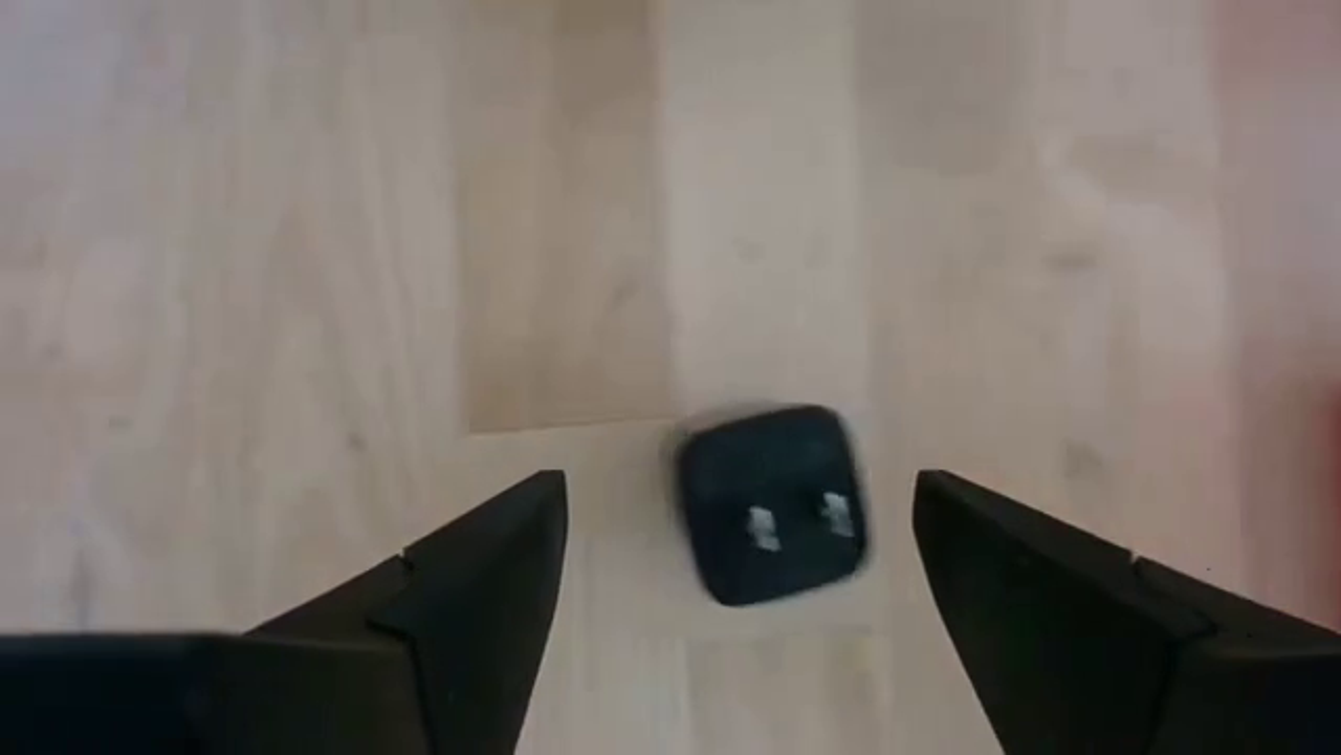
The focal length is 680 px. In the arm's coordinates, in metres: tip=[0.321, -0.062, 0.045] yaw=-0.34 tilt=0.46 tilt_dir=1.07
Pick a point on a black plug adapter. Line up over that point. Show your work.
Black plug adapter: pixel (770, 506)
Where the gripper would land: (734, 495)
Error right in the picture ≈ 0.006 m
Error up in the picture ≈ -0.002 m
Picture right, in the arm's axes = (cos(yaw), sin(yaw)) = (cos(-0.34), sin(-0.34)) = (0.943, -0.333)
Picture up, in the arm's axes = (-sin(yaw), cos(yaw)) = (0.333, 0.943)
Move = error right × picture right + error up × picture up = 0.006 × (0.943, -0.333) + (-0.002) × (0.333, 0.943) = (0.005, -0.004) m
Goal = tip + move = (0.321, -0.062) + (0.005, -0.004) = (0.326, -0.066) m
Length of the move = √(0.005² + (-0.004)²) = 0.006 m
Lined up already (within 0.02 m)? 0.006 < 0.02, so yes
